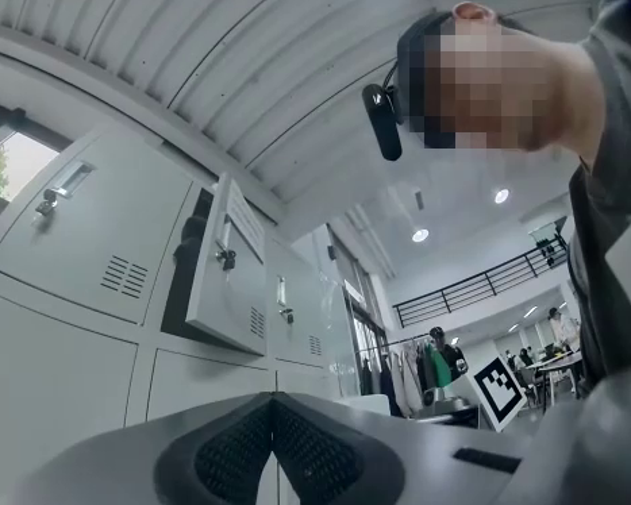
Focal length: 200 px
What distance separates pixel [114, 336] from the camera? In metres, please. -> Approximately 0.184 metres.
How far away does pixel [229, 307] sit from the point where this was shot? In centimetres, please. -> It's about 33.8 centimetres away.
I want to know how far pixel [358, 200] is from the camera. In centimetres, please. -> 170.5 centimetres.
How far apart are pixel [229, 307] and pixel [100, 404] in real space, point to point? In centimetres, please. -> Around 25.7 centimetres, point to point.
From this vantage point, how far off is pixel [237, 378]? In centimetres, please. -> It's about 33.1 centimetres away.
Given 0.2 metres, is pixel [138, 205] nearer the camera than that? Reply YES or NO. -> NO
